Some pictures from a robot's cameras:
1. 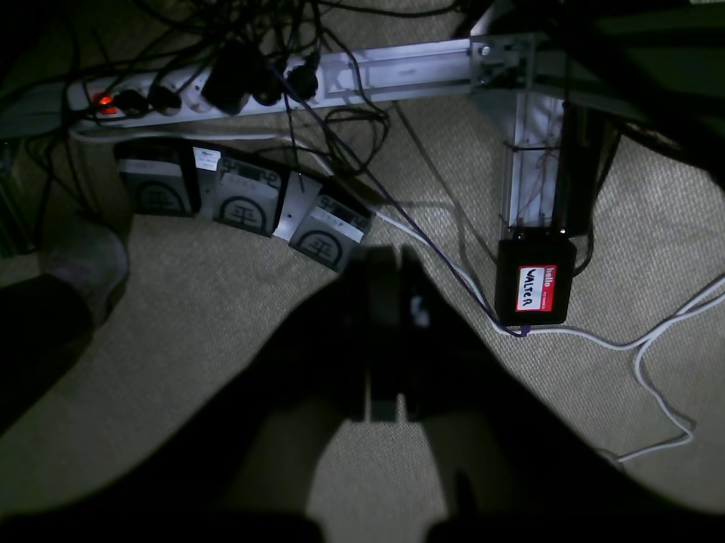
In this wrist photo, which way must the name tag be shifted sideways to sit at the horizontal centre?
left
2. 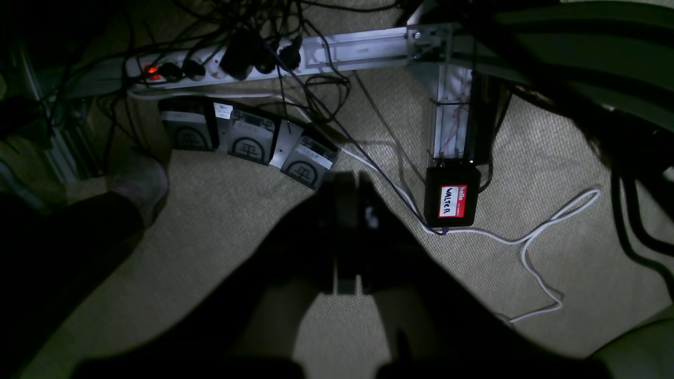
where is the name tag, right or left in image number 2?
right
